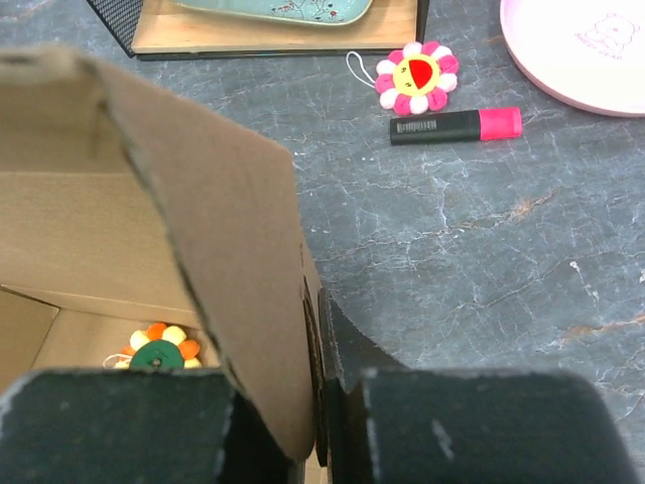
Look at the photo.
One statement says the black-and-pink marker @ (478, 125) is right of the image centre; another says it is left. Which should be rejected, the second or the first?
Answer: The second
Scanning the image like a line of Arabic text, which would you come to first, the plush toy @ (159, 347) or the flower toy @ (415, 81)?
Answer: The flower toy
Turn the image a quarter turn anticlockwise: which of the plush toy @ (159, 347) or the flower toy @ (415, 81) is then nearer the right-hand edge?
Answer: The plush toy
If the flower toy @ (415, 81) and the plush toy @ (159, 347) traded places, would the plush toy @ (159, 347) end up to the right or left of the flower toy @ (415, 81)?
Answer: Right
